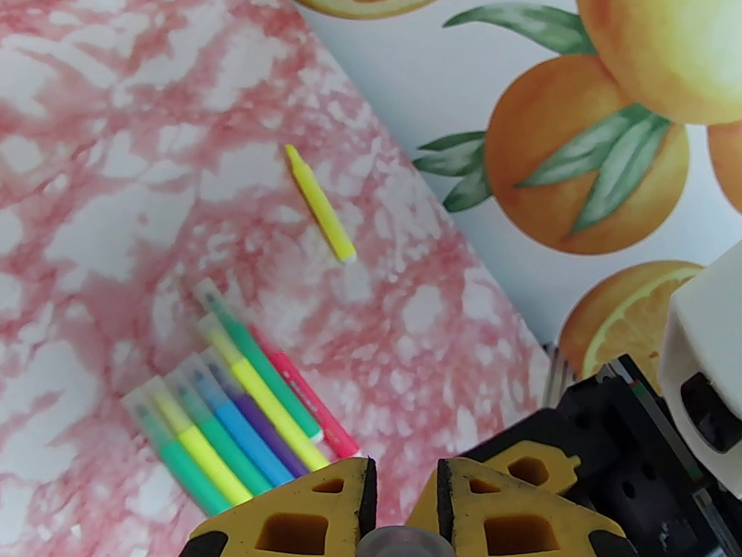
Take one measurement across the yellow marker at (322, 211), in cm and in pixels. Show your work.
Real size ~ 12.0 cm
Edge pixels: (286, 145), (349, 260)
Size in the image = sqrt((349 - 286)**2 + (260 - 145)**2) = 131 px
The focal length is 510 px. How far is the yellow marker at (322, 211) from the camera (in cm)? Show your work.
Distance = focal length * real size / size in the image = 510 * 12.0 / 131 = 46.7 cm
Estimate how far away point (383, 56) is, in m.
0.634
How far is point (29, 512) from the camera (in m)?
0.157
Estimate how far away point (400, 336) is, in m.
0.458
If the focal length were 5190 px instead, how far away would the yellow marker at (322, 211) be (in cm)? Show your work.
Distance = focal length * real size / size in the image = 5190 * 12.0 / 131 = 475.4 cm
